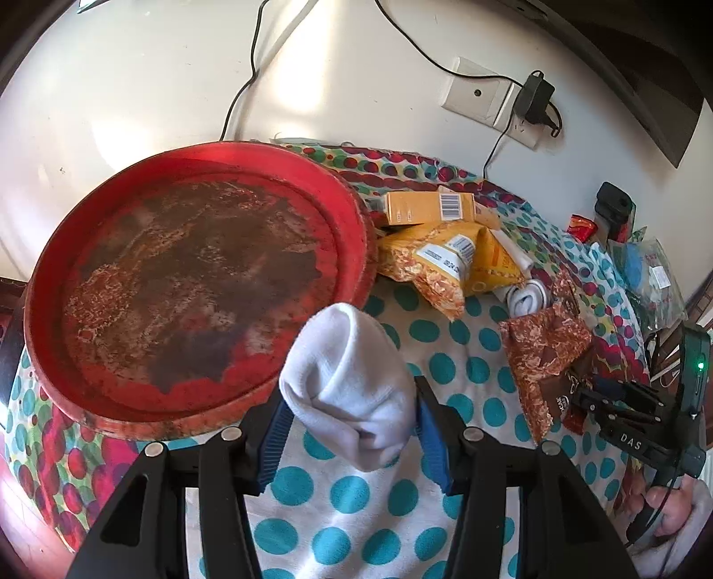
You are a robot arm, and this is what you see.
> Check which of the spot at pixel column 346, row 409 and the spot at pixel column 393, row 203 is farther from the camera.
The spot at pixel column 393, row 203
> Which one is closer to the lens, the spot at pixel column 332, row 354 or the spot at pixel column 332, row 219, in this image?
The spot at pixel column 332, row 354
> Of the spot at pixel column 321, row 105 and the spot at pixel column 201, row 271, which lies nearer to the camera?
The spot at pixel column 201, row 271
